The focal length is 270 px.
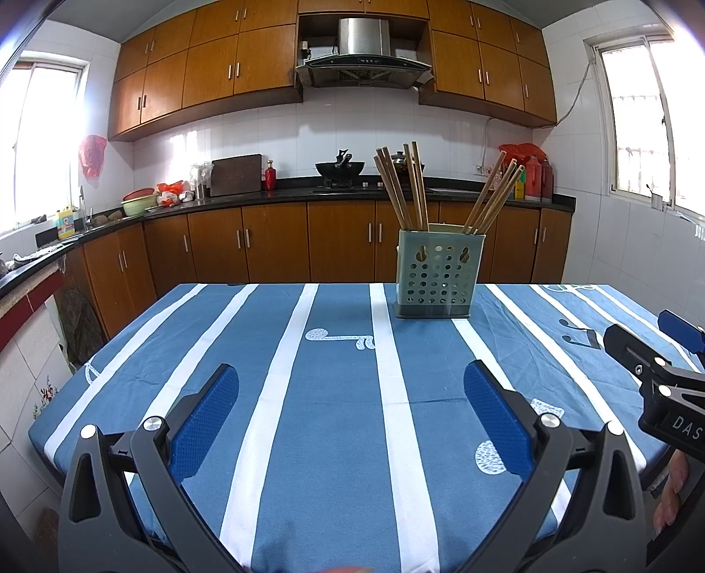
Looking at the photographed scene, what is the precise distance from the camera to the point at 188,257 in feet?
4.89

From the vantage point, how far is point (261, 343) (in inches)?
14.27

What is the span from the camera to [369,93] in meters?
1.68

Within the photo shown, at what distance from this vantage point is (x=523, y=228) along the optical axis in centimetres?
154.6

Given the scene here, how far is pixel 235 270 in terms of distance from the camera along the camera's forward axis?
1547 mm

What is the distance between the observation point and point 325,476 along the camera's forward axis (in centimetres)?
18.2

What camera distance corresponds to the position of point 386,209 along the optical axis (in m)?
1.47

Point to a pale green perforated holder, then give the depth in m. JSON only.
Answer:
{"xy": [434, 275], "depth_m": 0.406}

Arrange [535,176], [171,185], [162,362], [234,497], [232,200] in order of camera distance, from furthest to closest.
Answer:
1. [171,185]
2. [535,176]
3. [232,200]
4. [162,362]
5. [234,497]

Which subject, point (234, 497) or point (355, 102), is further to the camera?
point (355, 102)

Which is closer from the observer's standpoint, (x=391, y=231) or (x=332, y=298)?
(x=332, y=298)

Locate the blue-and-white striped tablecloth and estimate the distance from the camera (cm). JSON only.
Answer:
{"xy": [334, 396], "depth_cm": 27.3}

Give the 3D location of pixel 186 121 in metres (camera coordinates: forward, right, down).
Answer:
(1.589, -1.326, -1.324)

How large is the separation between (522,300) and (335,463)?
48.6cm

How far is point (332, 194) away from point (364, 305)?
1097mm

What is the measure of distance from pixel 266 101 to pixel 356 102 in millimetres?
665

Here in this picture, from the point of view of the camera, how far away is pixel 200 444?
7.2 centimetres

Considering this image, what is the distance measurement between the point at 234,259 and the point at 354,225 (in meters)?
0.74

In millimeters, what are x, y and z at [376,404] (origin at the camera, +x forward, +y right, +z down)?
(262, 26, 122)
